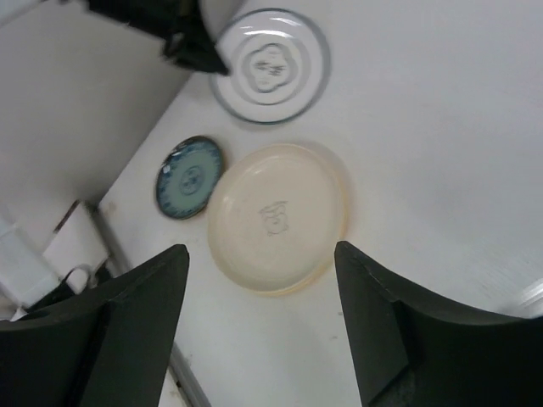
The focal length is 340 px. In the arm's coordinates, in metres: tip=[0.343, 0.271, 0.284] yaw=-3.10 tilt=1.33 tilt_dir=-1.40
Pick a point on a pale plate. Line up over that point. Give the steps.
Pale plate: pixel (277, 211)
Where the gripper would land: (388, 309)
Error right in the image ≈ -0.122 m
Error up in the image ≈ 0.134 m
Image right, in the arm's axes = (cos(yaw), sin(yaw)) = (cos(-3.10), sin(-3.10)) = (-0.999, -0.042)
Image up, in the arm's axes = (-sin(yaw), cos(yaw)) = (0.042, -0.999)
Move = error right × image right + error up × image up = -0.122 × (-0.999, -0.042) + 0.134 × (0.042, -0.999) = (0.128, -0.129) m
Target = tip + move = (0.343, 0.271) + (0.128, -0.129) = (0.471, 0.142) m
Distance to move = √(0.128² + (-0.129)²) = 0.182 m
Already lined up (within 0.02 m)? 0.182 ≥ 0.02, so no
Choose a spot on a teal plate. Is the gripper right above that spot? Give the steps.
Teal plate: pixel (191, 171)
Where the gripper would land: (388, 309)
Error right in the image ≈ -0.287 m
Error up in the image ≈ 0.244 m
Image right, in the arm's axes = (cos(yaw), sin(yaw)) = (cos(-3.10), sin(-3.10)) = (-0.999, -0.042)
Image up, in the arm's axes = (-sin(yaw), cos(yaw)) = (0.042, -0.999)
Move = error right × image right + error up × image up = -0.287 × (-0.999, -0.042) + 0.244 × (0.042, -0.999) = (0.297, -0.232) m
Target = tip + move = (0.343, 0.271) + (0.297, -0.232) = (0.640, 0.039) m
Distance to move = √(0.297² + (-0.232)²) = 0.377 m
Lined up (within 0.02 m)? 0.377 ≥ 0.02, so no
